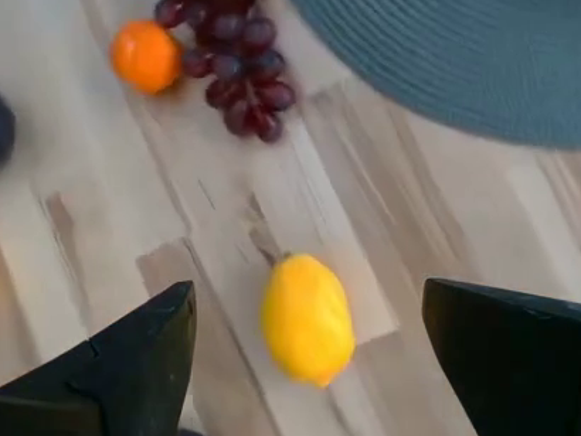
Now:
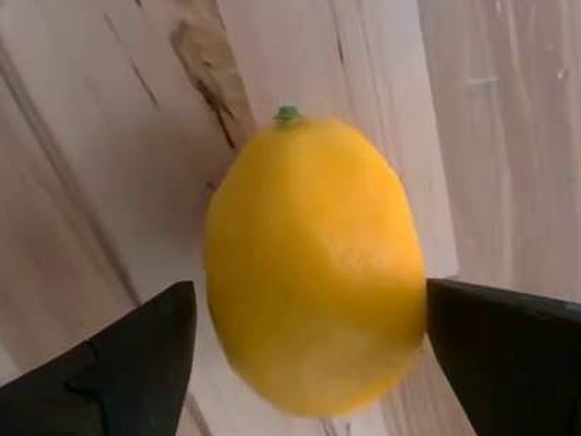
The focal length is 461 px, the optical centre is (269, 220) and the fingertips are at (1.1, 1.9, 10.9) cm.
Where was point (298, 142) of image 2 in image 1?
[287, 261]
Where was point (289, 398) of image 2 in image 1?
[296, 369]
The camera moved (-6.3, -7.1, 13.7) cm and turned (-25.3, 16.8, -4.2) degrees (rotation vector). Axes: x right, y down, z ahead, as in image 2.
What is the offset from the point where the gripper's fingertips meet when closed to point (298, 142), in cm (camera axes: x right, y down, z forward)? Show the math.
Same point in image 1: (287, 261)
Lens distortion: small
With the camera's turn undone = (287, 261) rotated by (25.3, -16.8, 4.2) degrees = (148, 42)
Parallax in x = 148 - 298 = -150 px
Pixels from centre = 148 - 269 = -121 px
Depth = (focal length * move right - pixels from centre * move ahead) / parallax = (461 * (-6.3) - (-121) * 13.7) / (-150) = (-2904.3 - (-1657.7)) / (-150) = -1246.6 / (-150) = 8.3 cm
Right of the camera = (x - centre x) * depth / focal length = (298 - 269) * 8.3 / 461 = 0.5 cm
Down from the camera = (y - centre y) * depth / focal length = (142 - 220) * 8.3 / 461 = -1.4 cm
From the fingertips = (right, down, depth) - fingertips = (0.5, -1.4, 8.3) - (1.1, 1.9, 10.9) = (-0.6, -3.3, -2.6) cm
Would closing now pinch that exact spot? no
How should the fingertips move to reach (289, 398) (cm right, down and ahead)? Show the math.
Same point in image 1: (296, 369)
Lens distortion: small
With the camera's turn undone = (296, 369) rotated by (25.3, -16.8, 4.2) degrees = (155, 157)
Parallax in y = 157 - 398 = -241 px
Pixels from centre = 157 - 220 = -63 px
Depth = (focal length * move down - pixels from centre * move ahead) / parallax = (461 * (-7.1) - (-63) * 13.7) / (-241) = (-3273.1 - (-863.1)) / (-241) = -2410 / (-241) = 10.0 cm
Right of the camera = (x - centre x) * depth / focal length = (289 - 269) * 10.0 / 461 = 0.4 cm
Down from the camera = (y - centre y) * depth / focal length = (398 - 220) * 10.0 / 461 = 3.9 cm
From the fingertips = (right, down, depth) - fingertips = (0.4, 3.9, 10.0) - (1.1, 1.9, 10.9) = (-0.7, 2.0, -0.9) cm
Would closing now pinch that exact spot? maybe
